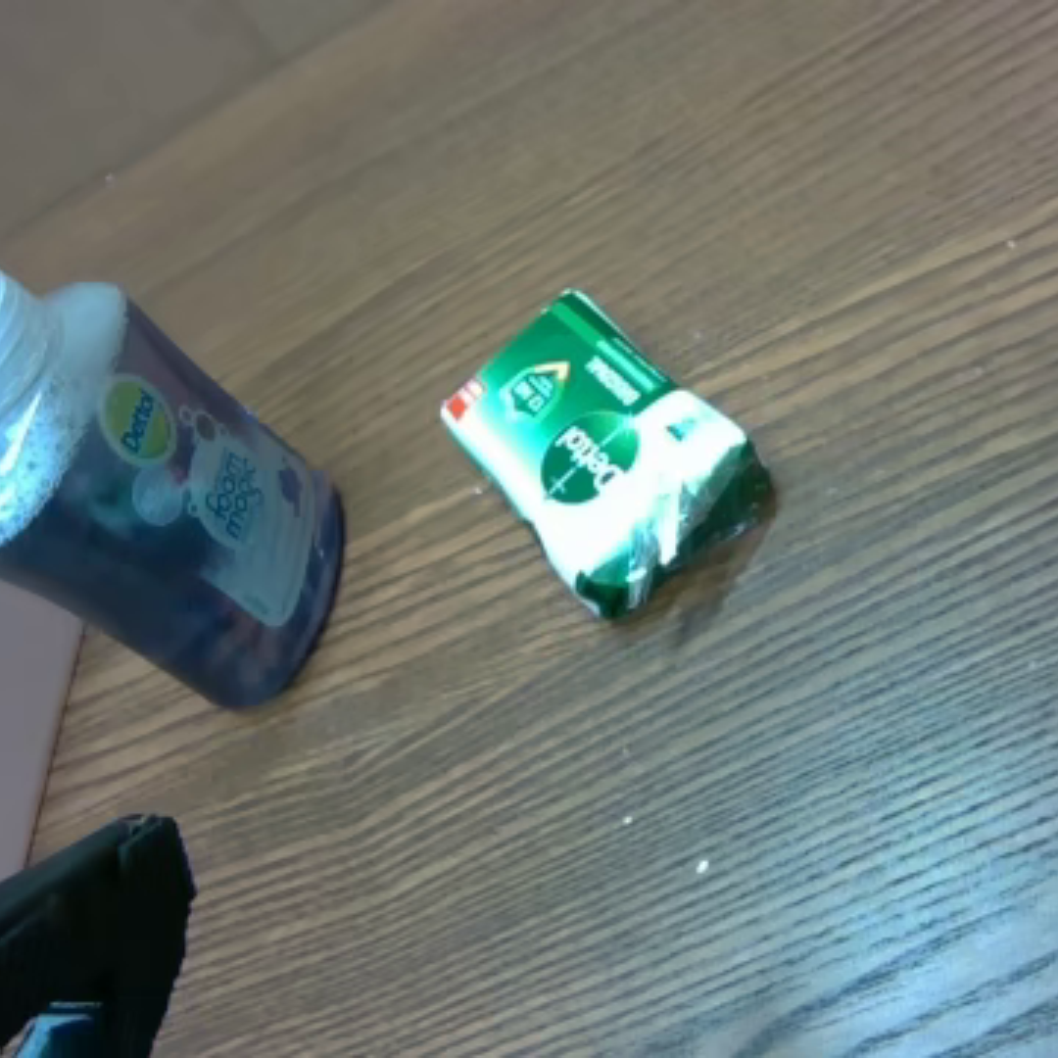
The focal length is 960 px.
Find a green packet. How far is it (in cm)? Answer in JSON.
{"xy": [624, 468], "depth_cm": 23.2}
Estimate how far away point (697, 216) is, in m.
0.32
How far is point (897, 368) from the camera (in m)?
0.25
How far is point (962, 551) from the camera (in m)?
0.22
